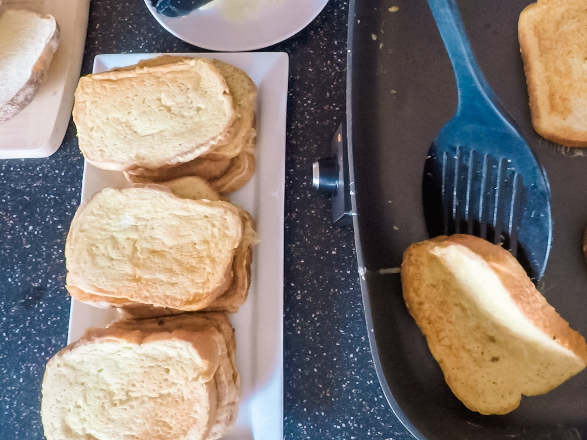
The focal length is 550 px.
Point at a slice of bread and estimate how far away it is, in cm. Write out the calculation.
Position in the image: (488, 323)
Edge pixels: (415, 244), (548, 391)
Size in the image = sqrt((548 - 415)^2 + (391 - 244)^2) = 198 px
True size: about 12.5 cm
Depth = focal length * true size / size in the image = 550 * 12.5 / 198 = 34.7 cm
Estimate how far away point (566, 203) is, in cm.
38.2
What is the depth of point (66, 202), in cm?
40.8
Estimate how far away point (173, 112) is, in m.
0.379
